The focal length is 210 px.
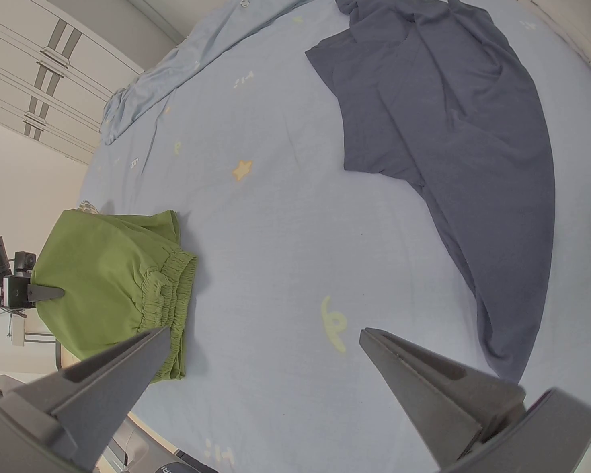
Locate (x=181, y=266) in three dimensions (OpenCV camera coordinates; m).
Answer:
(-0.144, 0.040, 0.240)

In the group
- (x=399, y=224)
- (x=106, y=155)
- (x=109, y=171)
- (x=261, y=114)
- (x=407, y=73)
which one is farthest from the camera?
(x=106, y=155)

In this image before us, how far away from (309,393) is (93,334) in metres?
0.266

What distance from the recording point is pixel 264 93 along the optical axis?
31.5 centimetres

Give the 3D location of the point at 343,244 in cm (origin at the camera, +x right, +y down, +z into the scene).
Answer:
(4.7, 0.8, 20.4)

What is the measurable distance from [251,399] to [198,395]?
8.7cm

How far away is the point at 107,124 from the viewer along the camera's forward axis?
71.2 cm

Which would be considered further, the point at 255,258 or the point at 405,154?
the point at 255,258

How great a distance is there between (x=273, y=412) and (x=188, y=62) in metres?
0.850

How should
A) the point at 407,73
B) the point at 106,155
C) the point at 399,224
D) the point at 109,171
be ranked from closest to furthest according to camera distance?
the point at 399,224 < the point at 407,73 < the point at 109,171 < the point at 106,155

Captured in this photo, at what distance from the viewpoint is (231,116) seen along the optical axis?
33.3cm

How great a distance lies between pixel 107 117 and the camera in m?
0.724

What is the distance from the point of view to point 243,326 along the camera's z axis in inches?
8.71

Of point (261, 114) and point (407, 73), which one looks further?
point (261, 114)

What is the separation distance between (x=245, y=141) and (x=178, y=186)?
157 mm

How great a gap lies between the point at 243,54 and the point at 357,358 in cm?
62.7

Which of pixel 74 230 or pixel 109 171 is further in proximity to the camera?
pixel 109 171

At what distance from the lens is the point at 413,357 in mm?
65

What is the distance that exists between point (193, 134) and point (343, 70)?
1.016 feet

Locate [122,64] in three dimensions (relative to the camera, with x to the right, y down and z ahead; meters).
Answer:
(-0.975, -1.027, 0.725)

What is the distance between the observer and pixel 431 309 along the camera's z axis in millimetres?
159

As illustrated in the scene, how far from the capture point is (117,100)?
2.358ft

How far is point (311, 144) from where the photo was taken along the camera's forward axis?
250 mm
